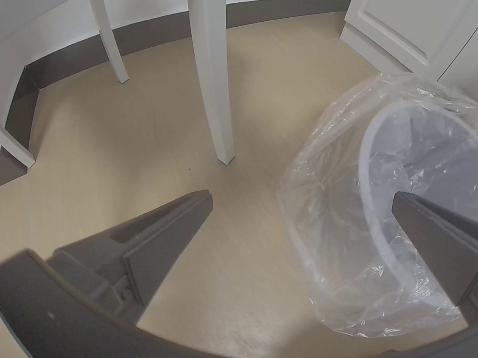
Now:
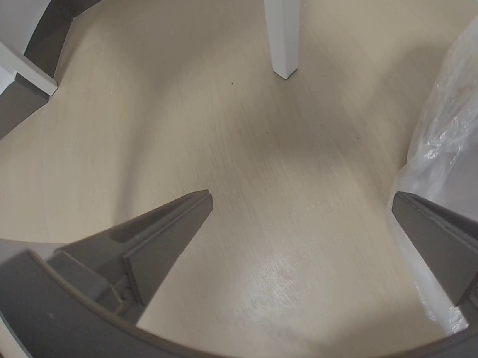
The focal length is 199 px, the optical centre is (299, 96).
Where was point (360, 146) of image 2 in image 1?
[281, 207]
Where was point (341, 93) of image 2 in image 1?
[266, 172]
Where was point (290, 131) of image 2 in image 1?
[233, 201]
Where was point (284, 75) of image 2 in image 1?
[225, 161]
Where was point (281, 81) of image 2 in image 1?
[223, 166]
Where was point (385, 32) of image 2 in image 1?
[299, 119]
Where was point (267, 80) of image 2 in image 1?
[214, 166]
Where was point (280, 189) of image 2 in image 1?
[230, 241]
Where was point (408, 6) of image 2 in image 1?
[320, 92]
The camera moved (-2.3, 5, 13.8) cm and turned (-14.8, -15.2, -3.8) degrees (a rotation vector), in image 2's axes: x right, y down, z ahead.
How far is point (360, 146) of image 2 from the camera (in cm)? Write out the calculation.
Same point in image 1: (281, 207)
Lens distortion: too large to triangulate
Depth by eye ≈ 23.3 cm
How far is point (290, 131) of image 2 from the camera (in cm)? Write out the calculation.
Same point in image 1: (233, 201)
Lens distortion: too large to triangulate
Depth by eye ≈ 23.8 cm
